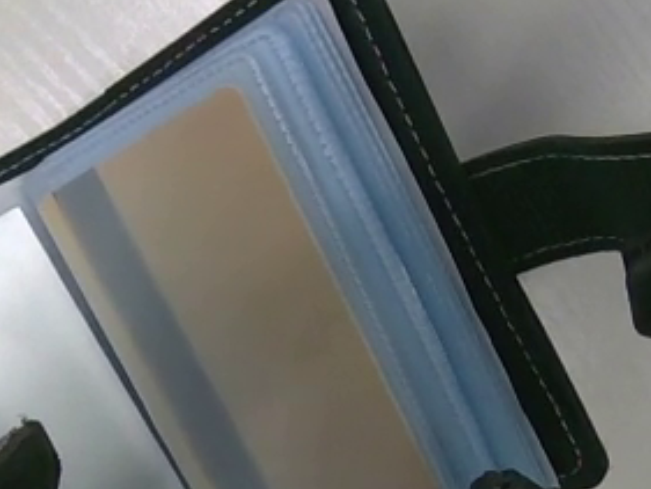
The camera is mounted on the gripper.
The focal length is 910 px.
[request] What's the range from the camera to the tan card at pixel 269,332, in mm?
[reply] Around 163mm.
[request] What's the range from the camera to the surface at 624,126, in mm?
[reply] Around 204mm.
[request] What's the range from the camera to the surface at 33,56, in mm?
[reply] Around 185mm.
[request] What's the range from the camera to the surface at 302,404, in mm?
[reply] Around 164mm.
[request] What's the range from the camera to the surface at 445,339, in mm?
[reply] Around 154mm.
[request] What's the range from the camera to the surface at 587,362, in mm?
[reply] Around 205mm.
